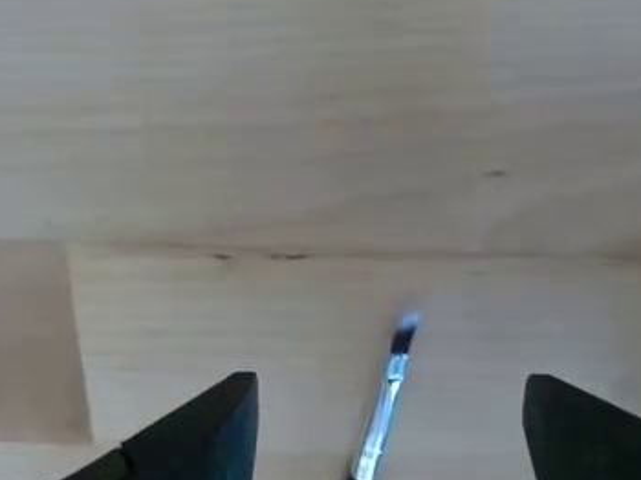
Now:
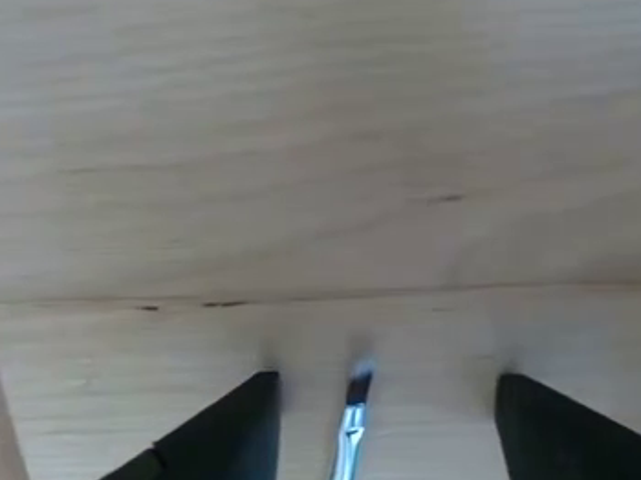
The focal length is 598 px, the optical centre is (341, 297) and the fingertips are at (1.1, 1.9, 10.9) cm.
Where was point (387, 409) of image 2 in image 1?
[425, 360]
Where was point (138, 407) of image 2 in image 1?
[201, 348]
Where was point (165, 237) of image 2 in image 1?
[231, 193]
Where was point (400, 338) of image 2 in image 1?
[441, 295]
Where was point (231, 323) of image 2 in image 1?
[292, 274]
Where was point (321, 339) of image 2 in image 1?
[370, 293]
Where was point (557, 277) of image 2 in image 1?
[582, 250]
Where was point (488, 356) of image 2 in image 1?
[517, 317]
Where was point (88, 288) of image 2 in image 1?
[160, 235]
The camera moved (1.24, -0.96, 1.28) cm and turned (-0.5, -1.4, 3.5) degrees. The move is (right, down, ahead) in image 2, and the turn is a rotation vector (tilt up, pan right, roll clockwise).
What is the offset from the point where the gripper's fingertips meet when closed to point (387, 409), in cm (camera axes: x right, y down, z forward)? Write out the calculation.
In image 1: (425, 360)
Lens distortion: small
With the camera's turn undone = (425, 360) rotated by (0.5, 1.4, -3.5) degrees = (443, 349)
Parallax in y = 349 - 409 = -60 px
Pixels from centre = 349 - 297 = 52 px
Depth = (focal length * move down - pixels from centre * move ahead) / parallax = (598 * (-0.96) - 52 * 1.28) / (-60) = (-574.08 - 66.56) / (-60) = -640.64 / (-60) = 10.7 cm
Right of the camera = (x - centre x) * depth / focal length = (387 - 341) * 10.7 / 598 = 0.8 cm
Down from the camera = (y - centre y) * depth / focal length = (409 - 297) * 10.7 / 598 = 2.0 cm
From the fingertips = (right, down, depth) - fingertips = (0.8, 2.0, 10.7) - (1.1, 1.9, 10.9) = (-0.3, 0.1, -0.2) cm
Between the fingers? yes
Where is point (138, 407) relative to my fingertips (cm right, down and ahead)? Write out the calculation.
In image 1: (201, 348)
Lens distortion: small
With the camera's turn undone = (201, 348) rotated by (0.5, 1.4, -3.5) degrees = (220, 350)
Parallax in x = 220 - 138 = 82 px
Pixels from centre = 220 - 341 = -121 px
Depth = (focal length * move right - pixels from centre * move ahead) / parallax = (598 * 1.24 - (-121) * 1.28) / 82 = (741.52 - (-154.88)) / 82 = 896.4 / 82 = 10.9 cm
Right of the camera = (x - centre x) * depth / focal length = (138 - 341) * 10.9 / 598 = -3.7 cm
Down from the camera = (y - centre y) * depth / focal length = (407 - 297) * 10.9 / 598 = 2.0 cm
From the fingertips = (right, down, depth) - fingertips = (-3.7, 2.0, 10.9) - (1.1, 1.9, 10.9) = (-4.8, 0.1, 0.0) cm
Between the fingers? maybe
